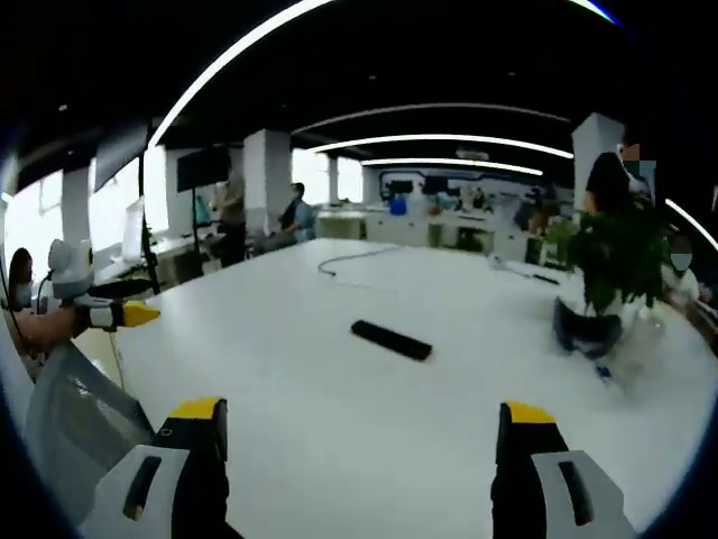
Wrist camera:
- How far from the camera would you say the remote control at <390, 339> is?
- 38.8 cm
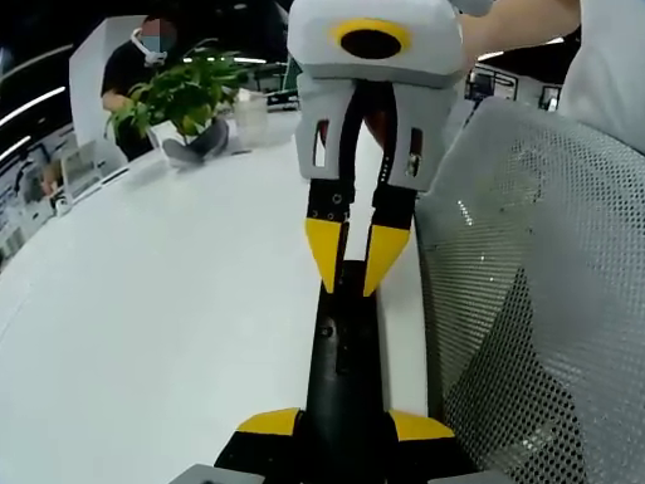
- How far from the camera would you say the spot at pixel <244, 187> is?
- 39.0 cm
